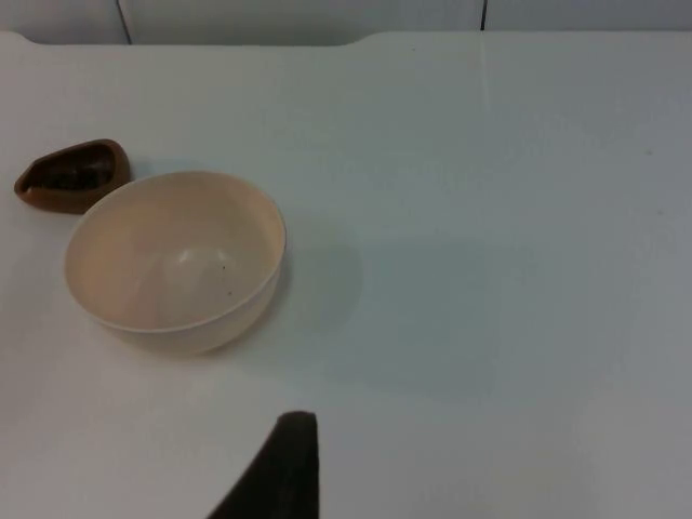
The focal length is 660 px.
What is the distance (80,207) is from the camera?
21.47 inches

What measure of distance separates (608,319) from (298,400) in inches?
8.80

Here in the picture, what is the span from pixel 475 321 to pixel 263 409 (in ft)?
0.527

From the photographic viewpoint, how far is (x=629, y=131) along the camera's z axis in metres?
0.601

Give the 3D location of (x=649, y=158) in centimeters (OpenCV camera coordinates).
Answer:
(26.3, -10.4, 57.6)

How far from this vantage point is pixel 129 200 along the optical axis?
0.476m

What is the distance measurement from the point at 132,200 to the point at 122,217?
14 millimetres

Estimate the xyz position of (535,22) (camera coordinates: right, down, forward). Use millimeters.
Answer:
(205, -275, 713)

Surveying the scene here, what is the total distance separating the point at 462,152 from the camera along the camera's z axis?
59.0 cm

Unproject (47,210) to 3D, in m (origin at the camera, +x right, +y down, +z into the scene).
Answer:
(-0.250, -0.057, 0.558)

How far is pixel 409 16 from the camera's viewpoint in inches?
28.19

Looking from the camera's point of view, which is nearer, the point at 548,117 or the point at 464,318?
the point at 464,318

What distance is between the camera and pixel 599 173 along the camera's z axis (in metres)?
0.566

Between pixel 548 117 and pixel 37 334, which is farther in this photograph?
pixel 548 117

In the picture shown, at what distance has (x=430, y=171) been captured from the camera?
0.576m

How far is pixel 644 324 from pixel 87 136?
0.508m

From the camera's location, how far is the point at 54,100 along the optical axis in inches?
26.29

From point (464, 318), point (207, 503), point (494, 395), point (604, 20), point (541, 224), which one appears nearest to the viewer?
point (207, 503)

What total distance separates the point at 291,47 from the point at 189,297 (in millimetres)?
350

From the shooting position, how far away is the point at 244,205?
1.575 feet

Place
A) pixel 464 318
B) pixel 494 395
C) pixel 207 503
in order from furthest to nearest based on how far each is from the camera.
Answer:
pixel 464 318, pixel 494 395, pixel 207 503

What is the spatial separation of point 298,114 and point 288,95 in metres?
0.032

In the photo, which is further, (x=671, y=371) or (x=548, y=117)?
(x=548, y=117)
